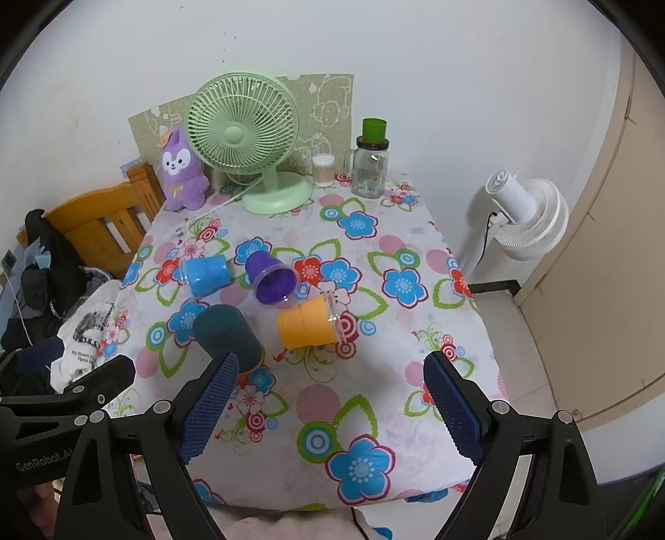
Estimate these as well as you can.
### depth from camera for the purple plush toy @ <185, 184>
approximately 52.8 cm

### depth from camera for the white floor fan @ <530, 224>
approximately 56.3 cm

### depth from camera for the blue cup @ <204, 274>
approximately 38.0 cm

### depth from camera for the orange cup @ <310, 323>
approximately 32.0 cm

